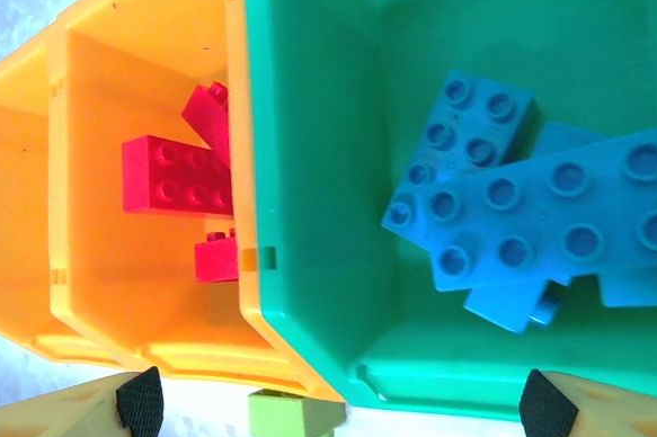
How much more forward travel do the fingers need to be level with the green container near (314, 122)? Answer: 7.7 centimeters
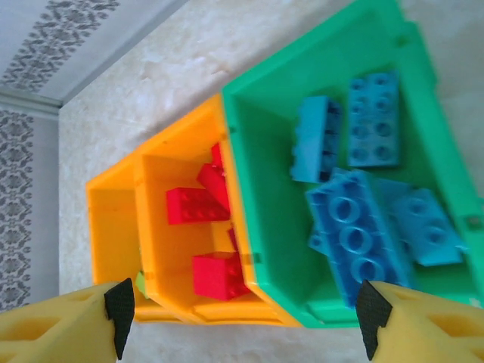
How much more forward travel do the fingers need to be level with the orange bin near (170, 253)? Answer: 15.3 centimeters
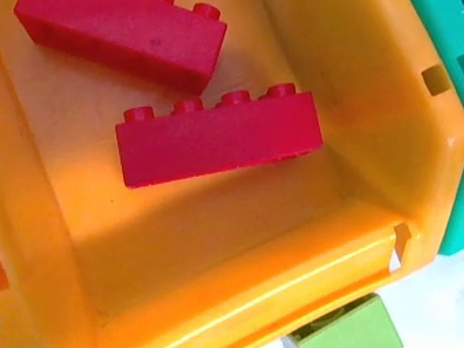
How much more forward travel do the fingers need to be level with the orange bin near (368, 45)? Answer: 7.3 centimeters
